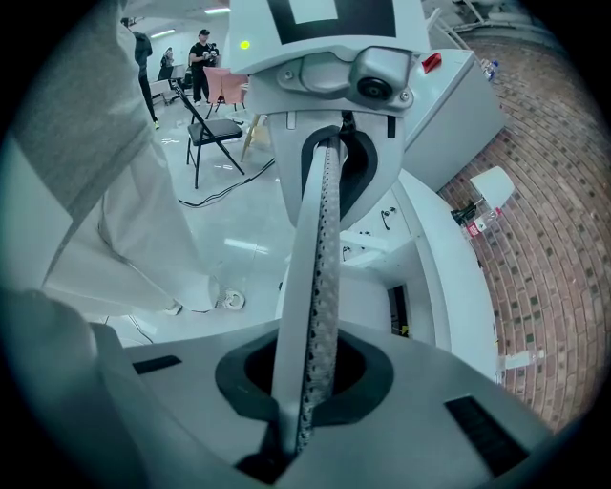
The actual distance between the surface at <221, 229> and the surface at <200, 201> is close to 0.331 meters.
The depth of the surface at <412, 210> is 0.460 meters.
Looking through the camera, the surface at <200, 157> is about 1.116 meters away.
The z-distance from the camera to the surface at <221, 229> is 0.880 meters.
Straight-line distance, the surface at <371, 171> to the surface at <200, 157>: 1.744 meters.
A straight line from the surface at <354, 193> to the surface at <358, 145> would be 0.039 meters long.
